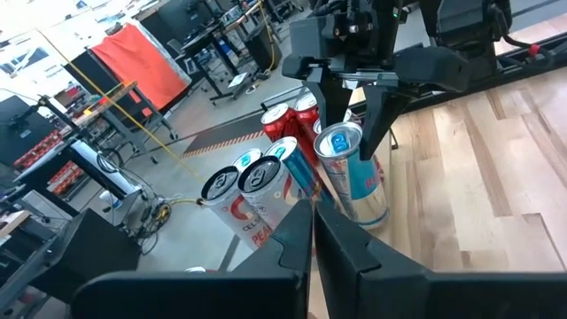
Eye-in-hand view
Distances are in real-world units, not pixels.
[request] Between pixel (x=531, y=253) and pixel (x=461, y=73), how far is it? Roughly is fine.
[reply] 22 cm
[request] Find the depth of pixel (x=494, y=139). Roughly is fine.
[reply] 43 cm
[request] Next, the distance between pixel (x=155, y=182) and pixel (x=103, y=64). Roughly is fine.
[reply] 228 cm
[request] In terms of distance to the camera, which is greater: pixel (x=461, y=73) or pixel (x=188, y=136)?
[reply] pixel (x=188, y=136)
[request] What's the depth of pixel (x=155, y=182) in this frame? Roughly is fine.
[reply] 350 cm
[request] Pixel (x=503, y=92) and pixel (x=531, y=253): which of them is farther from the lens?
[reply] pixel (x=503, y=92)
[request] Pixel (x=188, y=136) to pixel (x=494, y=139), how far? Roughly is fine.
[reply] 409 cm
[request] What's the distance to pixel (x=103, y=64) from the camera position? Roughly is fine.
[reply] 435 cm
